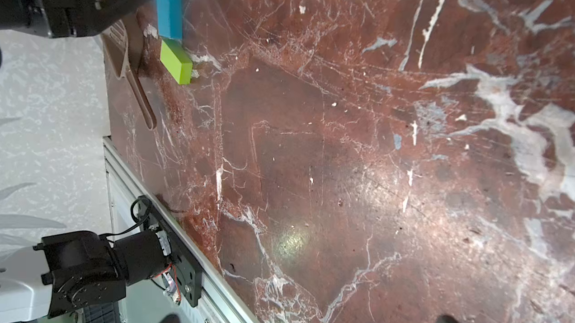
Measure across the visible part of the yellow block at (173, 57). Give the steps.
Actual span ≈ 5.5 cm
Edge pixels: (161, 41), (190, 79)
Span in the image = √((190 − 161)² + (79 − 41)²) = 48 px
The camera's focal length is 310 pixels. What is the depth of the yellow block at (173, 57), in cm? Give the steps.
Depth = focal length × actual span ÷ span in the image = 310 × 5.5 ÷ 48 = 35.5 cm
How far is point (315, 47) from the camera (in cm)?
20.9
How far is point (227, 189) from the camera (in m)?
0.324
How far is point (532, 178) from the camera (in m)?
0.136
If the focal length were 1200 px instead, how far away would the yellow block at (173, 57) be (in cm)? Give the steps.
Depth = focal length × actual span ÷ span in the image = 1200 × 5.5 ÷ 48 = 137.5 cm
